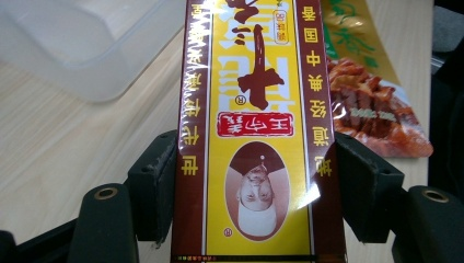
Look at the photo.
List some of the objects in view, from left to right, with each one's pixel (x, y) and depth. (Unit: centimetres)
- clear plastic container: [93, 49], 21.2 cm
- green yellow food packet: [370, 105], 19.7 cm

